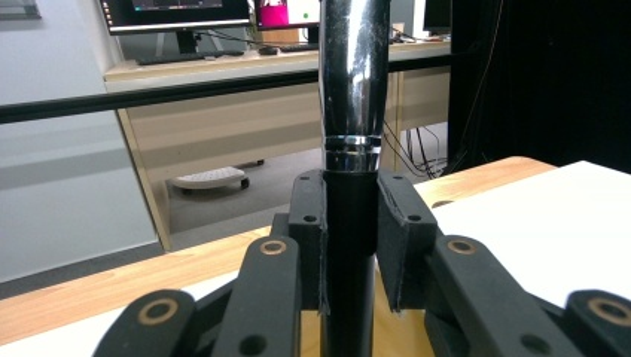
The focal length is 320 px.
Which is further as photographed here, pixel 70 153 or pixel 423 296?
pixel 70 153

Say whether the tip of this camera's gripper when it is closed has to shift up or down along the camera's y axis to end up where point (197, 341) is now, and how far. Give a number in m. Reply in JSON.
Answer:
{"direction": "down", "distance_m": 0.024}

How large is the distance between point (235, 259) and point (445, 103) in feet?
5.321

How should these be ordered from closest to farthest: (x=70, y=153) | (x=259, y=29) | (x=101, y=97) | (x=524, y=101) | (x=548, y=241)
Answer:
(x=548, y=241) → (x=101, y=97) → (x=70, y=153) → (x=524, y=101) → (x=259, y=29)

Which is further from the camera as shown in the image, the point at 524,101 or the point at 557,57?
the point at 524,101

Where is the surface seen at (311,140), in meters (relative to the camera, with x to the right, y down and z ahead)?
(-0.021, -0.176, 1.504)

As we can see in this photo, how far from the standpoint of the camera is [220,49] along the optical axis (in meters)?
1.782

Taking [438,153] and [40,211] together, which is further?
[438,153]

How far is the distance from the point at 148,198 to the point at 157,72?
49.4 cm

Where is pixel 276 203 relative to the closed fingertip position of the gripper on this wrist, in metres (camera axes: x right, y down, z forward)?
(-0.226, 0.126, 1.629)

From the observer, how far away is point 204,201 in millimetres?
1803

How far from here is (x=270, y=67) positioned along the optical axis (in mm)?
1228

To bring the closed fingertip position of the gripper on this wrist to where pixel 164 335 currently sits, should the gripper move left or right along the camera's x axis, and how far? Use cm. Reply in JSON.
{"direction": "left", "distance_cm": 3.5}

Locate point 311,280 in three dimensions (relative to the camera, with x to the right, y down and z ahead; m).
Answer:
(-0.001, 0.026, 0.081)

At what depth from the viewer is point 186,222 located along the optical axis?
1.609 metres

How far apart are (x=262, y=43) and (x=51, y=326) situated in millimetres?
1652

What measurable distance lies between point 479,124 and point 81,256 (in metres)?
1.703

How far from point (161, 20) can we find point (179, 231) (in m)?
0.953

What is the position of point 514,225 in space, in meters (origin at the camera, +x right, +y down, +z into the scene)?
(0.223, 0.053, 0.362)

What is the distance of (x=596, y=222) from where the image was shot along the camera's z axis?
355 millimetres

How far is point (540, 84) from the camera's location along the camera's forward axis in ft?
4.296

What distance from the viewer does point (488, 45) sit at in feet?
4.024

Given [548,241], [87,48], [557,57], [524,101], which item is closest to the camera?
[548,241]

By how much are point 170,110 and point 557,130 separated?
1.522 metres

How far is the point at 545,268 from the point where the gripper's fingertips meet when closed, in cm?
28.4

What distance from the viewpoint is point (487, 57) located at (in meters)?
1.239

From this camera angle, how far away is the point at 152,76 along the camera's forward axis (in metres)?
1.087
